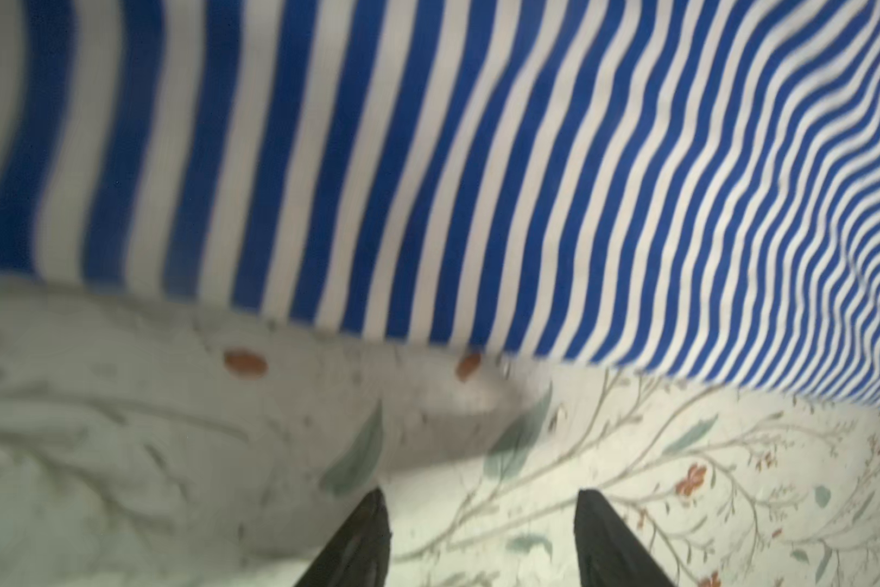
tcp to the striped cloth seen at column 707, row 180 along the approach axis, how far About 4.6 centimeters.
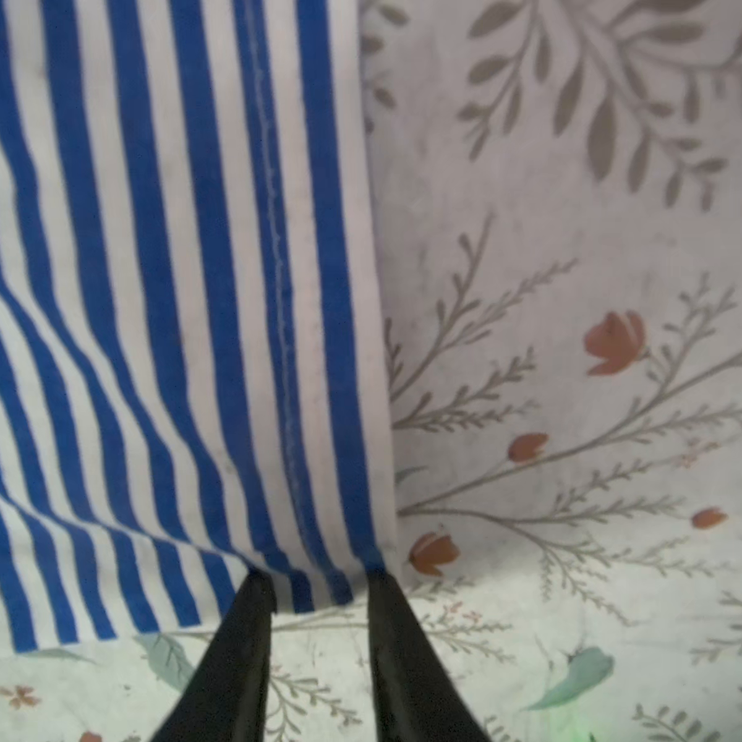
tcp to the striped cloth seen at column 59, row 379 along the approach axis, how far About 0.9 centimeters.
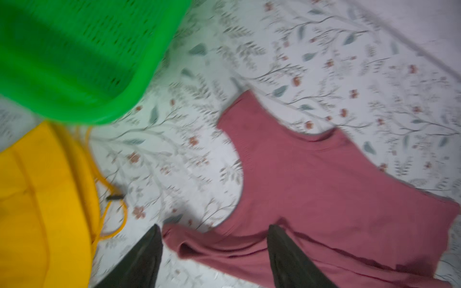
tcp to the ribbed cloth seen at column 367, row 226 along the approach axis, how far About 13.6 centimeters.
